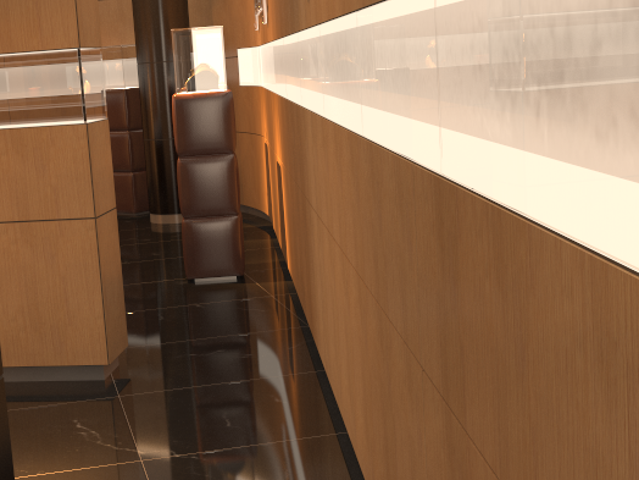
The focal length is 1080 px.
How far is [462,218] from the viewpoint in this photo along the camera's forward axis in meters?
2.15

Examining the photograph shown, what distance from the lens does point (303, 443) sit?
16.1ft

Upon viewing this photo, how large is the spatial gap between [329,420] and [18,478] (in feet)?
4.87

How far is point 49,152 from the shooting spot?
578 cm

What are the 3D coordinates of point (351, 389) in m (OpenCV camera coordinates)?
(0.13, 0.60, 4.43)

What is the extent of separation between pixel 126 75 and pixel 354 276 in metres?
8.93

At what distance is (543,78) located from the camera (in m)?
1.59

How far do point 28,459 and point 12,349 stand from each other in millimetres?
1288

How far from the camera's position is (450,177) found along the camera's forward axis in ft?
7.41

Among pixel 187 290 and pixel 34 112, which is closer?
pixel 34 112

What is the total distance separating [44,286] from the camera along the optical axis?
591 centimetres

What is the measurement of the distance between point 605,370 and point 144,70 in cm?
1071

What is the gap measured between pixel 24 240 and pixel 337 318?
2039 mm

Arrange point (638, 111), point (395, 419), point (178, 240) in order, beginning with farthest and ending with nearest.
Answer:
1. point (178, 240)
2. point (395, 419)
3. point (638, 111)

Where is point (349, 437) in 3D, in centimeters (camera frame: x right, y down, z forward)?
(13, 90, 496)

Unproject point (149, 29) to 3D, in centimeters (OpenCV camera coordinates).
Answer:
(-183, -226, 1154)

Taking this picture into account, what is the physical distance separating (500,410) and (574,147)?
0.65 metres

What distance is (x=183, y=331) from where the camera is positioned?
7.05 m

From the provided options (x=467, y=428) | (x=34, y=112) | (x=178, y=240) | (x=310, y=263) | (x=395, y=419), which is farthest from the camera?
(x=178, y=240)

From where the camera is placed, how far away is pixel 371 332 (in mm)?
3676

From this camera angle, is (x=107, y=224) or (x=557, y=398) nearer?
(x=557, y=398)

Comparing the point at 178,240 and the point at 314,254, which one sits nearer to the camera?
the point at 314,254

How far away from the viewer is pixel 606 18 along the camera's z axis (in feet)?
4.33
